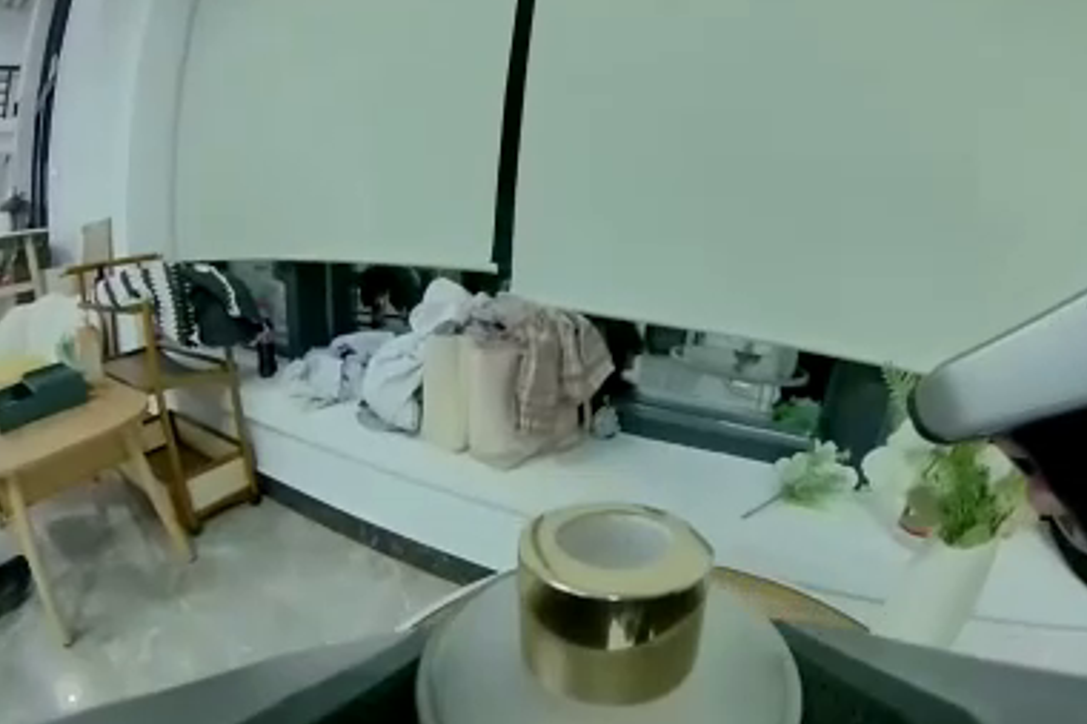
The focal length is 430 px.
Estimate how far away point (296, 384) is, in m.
1.045
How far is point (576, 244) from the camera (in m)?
0.897
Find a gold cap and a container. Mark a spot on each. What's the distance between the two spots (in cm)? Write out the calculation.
Gold cap: pixel (596, 605), depth ≈ 7.1 cm
Container: pixel (607, 705), depth ≈ 7.7 cm
Gap across the image ≈ 2.5 cm
Depth gap = 7.7 - 7.1 = 0.6 cm
Straight-line distance = sqrt(gap across the image^2 + depth gap^2) = sqrt(2.5^2 + 0.6^2) = 2.6 cm
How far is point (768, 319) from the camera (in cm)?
82.7
